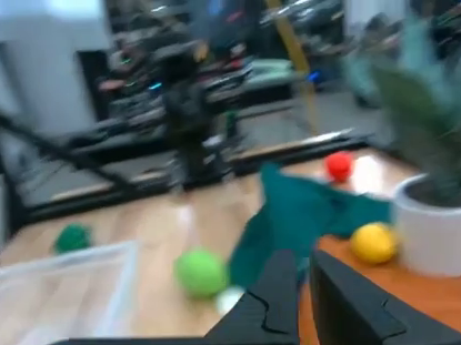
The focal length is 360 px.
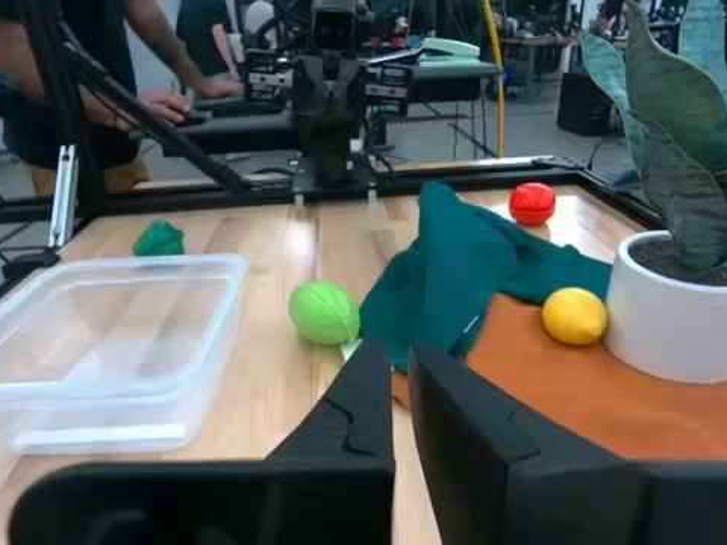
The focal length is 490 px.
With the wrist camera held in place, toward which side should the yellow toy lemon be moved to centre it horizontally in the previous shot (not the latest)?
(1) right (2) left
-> (2)
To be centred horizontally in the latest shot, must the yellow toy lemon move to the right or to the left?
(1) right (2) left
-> (2)
